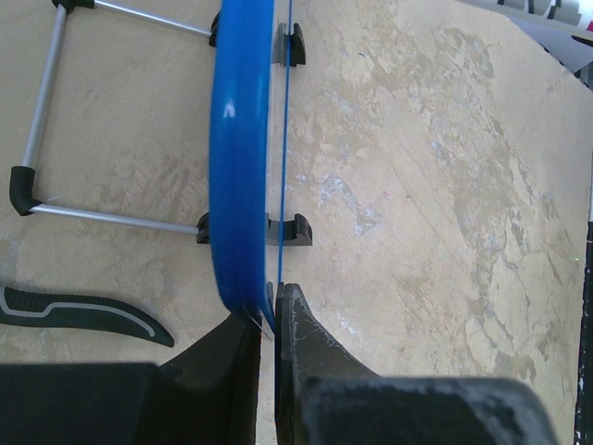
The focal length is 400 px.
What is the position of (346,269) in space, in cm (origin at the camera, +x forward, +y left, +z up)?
(28.6, -3.6, -3.4)

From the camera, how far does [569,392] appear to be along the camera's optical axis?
0.340m

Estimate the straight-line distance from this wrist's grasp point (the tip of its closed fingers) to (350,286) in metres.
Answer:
0.144

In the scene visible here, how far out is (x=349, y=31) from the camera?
361 millimetres

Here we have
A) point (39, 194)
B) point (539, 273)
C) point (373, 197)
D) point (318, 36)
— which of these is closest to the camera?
point (39, 194)

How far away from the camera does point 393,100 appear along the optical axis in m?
0.357

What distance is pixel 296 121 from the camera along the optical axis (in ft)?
1.007

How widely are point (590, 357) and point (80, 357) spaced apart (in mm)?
417

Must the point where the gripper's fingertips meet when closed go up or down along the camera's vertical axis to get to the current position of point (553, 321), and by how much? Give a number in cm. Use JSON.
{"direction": "down", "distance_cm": 6.4}

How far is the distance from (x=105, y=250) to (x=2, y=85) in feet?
0.372

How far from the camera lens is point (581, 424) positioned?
0.333 meters

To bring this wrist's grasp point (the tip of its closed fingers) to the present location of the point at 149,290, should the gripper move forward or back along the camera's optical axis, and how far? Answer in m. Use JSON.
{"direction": "forward", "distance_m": 0.081}

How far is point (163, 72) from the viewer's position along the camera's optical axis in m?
0.273

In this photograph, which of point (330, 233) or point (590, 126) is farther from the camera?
point (590, 126)

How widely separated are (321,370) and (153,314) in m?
0.176

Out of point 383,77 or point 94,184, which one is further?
point 383,77

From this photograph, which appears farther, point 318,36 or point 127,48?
point 318,36

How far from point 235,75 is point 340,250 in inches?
8.86

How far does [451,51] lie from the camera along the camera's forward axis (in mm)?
415

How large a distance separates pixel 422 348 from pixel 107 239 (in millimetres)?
228

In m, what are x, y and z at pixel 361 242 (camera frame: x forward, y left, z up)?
(0.298, -0.049, -0.015)

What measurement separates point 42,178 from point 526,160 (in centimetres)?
42.9

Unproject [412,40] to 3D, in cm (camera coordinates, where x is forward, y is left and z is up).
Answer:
(39.4, -11.5, 18.0)

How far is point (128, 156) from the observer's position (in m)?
0.247

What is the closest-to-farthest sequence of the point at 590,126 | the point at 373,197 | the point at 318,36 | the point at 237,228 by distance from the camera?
the point at 237,228
the point at 373,197
the point at 318,36
the point at 590,126

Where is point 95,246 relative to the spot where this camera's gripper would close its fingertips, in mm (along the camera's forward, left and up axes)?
(77, 106, 12)

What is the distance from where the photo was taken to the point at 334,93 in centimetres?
33.0
